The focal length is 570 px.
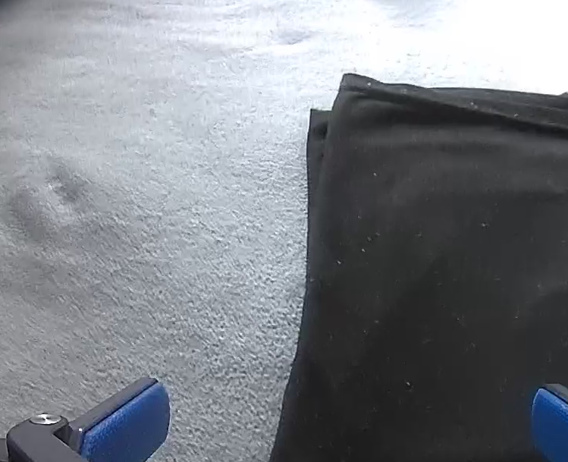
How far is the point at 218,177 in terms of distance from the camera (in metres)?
0.260

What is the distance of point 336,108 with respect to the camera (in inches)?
10.88

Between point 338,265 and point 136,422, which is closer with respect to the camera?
point 136,422

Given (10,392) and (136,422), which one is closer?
(136,422)

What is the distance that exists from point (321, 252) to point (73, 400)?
0.361ft

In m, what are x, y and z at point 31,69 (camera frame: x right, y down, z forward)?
(-0.166, -0.105, 0.333)

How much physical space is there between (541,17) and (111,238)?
351mm

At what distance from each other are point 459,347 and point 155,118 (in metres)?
0.192

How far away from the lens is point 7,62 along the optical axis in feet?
1.123

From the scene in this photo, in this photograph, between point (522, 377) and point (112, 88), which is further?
point (112, 88)

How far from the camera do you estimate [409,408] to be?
0.583 ft

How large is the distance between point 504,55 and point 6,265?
312 mm

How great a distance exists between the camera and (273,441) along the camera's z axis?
0.574 feet

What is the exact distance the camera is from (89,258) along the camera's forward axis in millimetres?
228

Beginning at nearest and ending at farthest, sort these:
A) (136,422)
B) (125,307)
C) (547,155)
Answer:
(136,422) < (125,307) < (547,155)

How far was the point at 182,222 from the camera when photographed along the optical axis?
0.791 feet

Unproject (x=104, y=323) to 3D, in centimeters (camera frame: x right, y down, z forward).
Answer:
(-6.9, 3.4, 20.7)

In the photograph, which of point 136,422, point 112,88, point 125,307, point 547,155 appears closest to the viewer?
point 136,422

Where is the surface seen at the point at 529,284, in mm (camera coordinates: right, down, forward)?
(95, 20, 205)

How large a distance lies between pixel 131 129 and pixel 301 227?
0.112 m

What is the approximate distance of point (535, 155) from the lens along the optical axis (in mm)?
255

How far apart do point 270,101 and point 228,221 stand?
90 mm

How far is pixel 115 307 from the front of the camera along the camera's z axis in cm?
21.2
